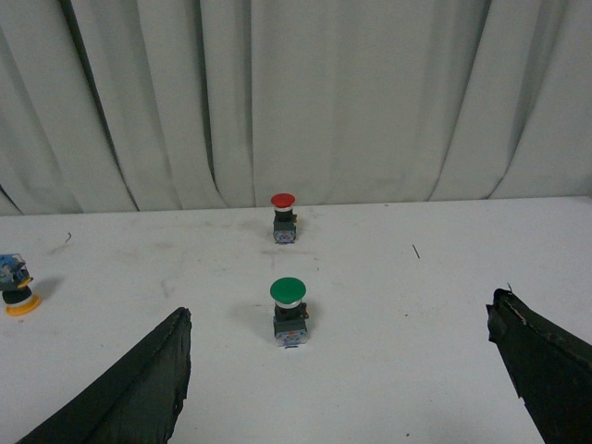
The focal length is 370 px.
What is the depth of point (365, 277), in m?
0.519
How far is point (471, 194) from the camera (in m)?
0.699
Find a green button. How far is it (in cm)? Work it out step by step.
Pixel: (289, 290)
Endpoints: (270, 290), (305, 290)
Size in the image = 305 - 270 = 35 px
True size ≈ 3.7 cm
Depth = focal length · true size / size in the image = 370 · 3.7 / 35 = 39.1 cm
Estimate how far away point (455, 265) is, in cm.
53.9
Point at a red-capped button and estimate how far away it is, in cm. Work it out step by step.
Pixel: (282, 201)
Endpoints: (271, 200), (294, 200)
Size in the image = 294 - 271 = 23 px
True size ≈ 3.6 cm
Depth = focal length · true size / size in the image = 370 · 3.6 / 23 = 57.9 cm
